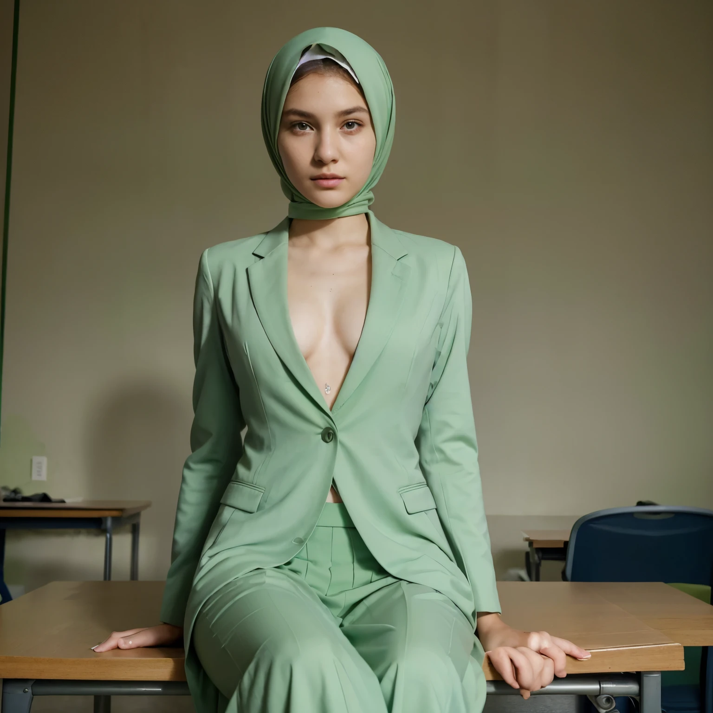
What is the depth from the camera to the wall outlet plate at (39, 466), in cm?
445.7
